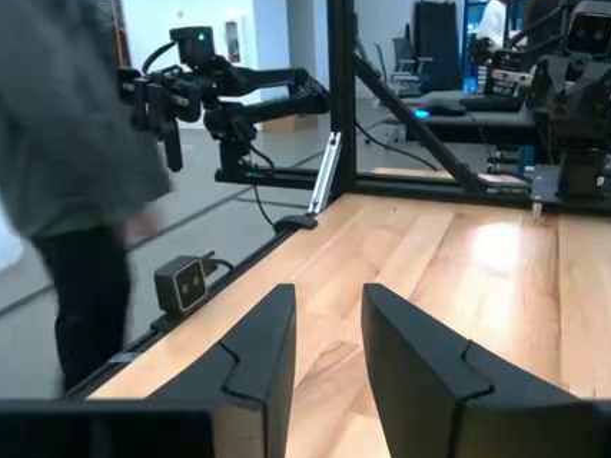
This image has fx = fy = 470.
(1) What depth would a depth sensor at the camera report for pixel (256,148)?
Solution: 102.3 cm
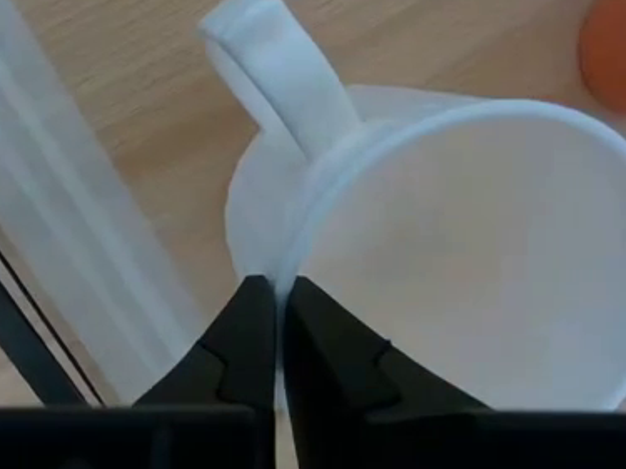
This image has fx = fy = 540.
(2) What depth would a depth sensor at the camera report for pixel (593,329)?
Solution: 13.9 cm
